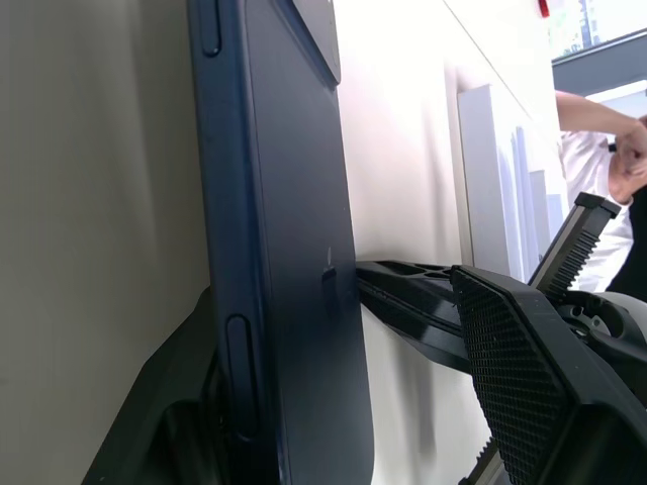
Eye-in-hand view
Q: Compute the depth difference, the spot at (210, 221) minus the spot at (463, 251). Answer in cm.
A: approximately -17.3 cm
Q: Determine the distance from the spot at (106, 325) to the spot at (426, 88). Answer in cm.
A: approximately 18.8 cm
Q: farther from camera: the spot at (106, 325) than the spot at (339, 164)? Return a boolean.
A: false
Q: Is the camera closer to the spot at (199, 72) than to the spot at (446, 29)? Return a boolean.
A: true
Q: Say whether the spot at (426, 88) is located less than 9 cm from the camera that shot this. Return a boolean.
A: false
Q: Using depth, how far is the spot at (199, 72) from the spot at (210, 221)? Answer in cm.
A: approximately 2.3 cm
